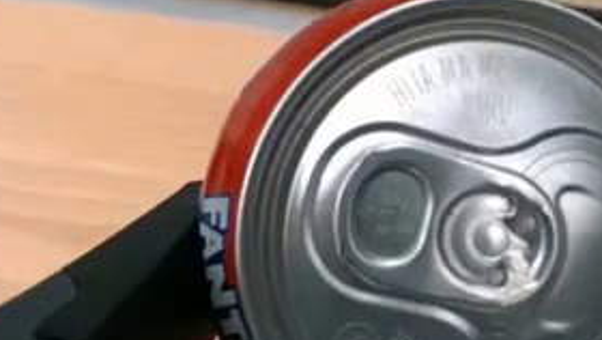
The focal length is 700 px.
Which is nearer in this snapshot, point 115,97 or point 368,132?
point 368,132

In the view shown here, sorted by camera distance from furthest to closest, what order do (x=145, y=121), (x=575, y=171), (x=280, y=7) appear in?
(x=280, y=7) → (x=145, y=121) → (x=575, y=171)

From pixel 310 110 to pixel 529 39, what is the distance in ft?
0.096

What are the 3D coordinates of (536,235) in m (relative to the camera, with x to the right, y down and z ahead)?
(0.029, 0.008, 0.083)

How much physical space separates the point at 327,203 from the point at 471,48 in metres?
0.026

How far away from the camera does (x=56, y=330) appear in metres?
0.065

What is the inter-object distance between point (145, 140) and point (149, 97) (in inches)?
0.74

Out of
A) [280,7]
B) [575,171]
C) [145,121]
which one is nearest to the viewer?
[575,171]

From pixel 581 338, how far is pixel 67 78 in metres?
0.276

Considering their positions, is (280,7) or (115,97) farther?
(280,7)

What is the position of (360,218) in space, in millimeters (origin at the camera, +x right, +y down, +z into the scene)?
(7, 6, 85)

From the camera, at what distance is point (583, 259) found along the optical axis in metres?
0.082

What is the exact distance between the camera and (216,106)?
0.962ft

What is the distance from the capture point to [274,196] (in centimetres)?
8.4

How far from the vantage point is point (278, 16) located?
18.18 inches

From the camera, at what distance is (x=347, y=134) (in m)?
0.085

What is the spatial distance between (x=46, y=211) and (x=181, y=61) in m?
0.083

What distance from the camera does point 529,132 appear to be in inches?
3.31

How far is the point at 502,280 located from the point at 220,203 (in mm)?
35

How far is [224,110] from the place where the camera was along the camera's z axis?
0.291m

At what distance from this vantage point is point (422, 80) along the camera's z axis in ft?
0.280

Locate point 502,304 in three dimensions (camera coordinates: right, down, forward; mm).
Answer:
(24, 16, 83)

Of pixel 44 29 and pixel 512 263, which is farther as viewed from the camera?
pixel 44 29
